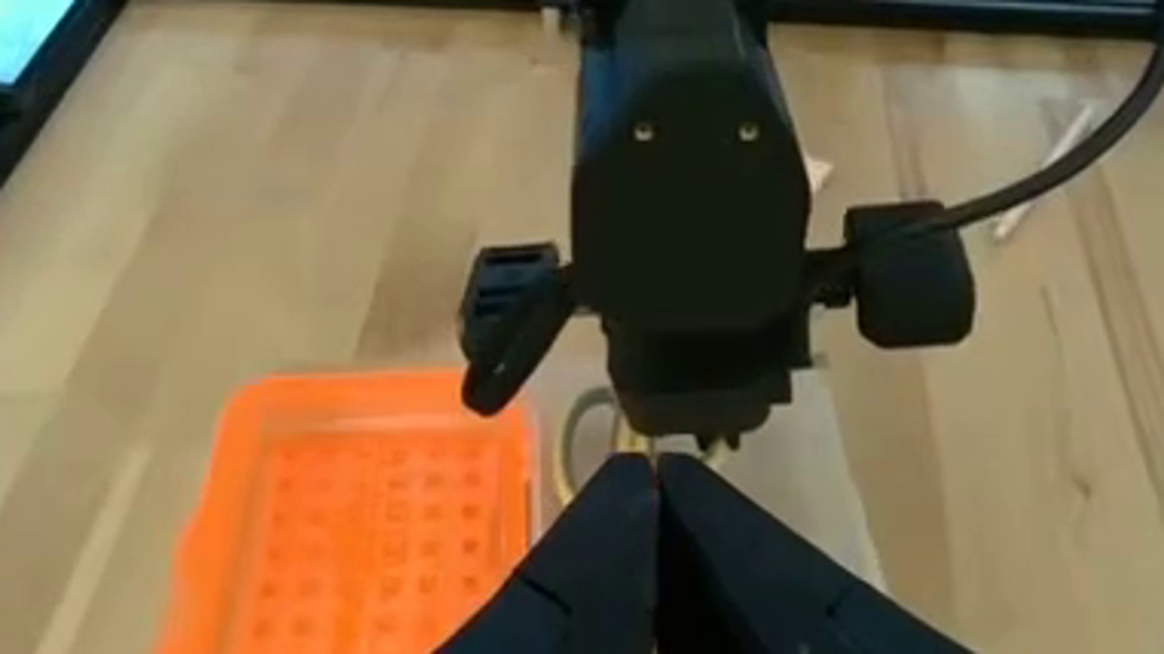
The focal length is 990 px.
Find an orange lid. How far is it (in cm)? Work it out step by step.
Position in the image: (352, 524)
Opposite edges: (184, 528), (530, 528)
Apparent size = 530 - 184 = 346 px
True size ≈ 14.0 cm
Distance = focal length * true size / apparent size = 990 * 14.0 / 346 = 40.1 cm
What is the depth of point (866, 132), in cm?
59.5
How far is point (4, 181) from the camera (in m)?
0.583
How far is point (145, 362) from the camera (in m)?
0.497
